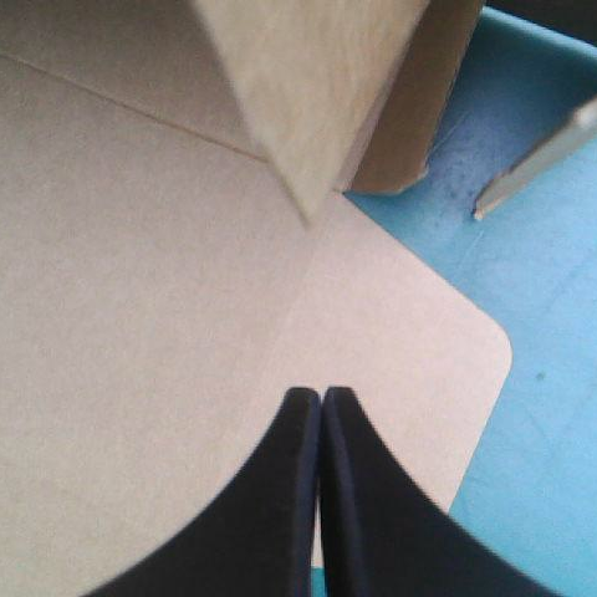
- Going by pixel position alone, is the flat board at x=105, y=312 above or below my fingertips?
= above
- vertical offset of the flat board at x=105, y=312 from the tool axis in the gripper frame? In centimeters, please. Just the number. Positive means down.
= 5.3
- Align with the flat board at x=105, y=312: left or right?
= left
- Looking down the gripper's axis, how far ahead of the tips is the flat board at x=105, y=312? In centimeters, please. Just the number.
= 17.1
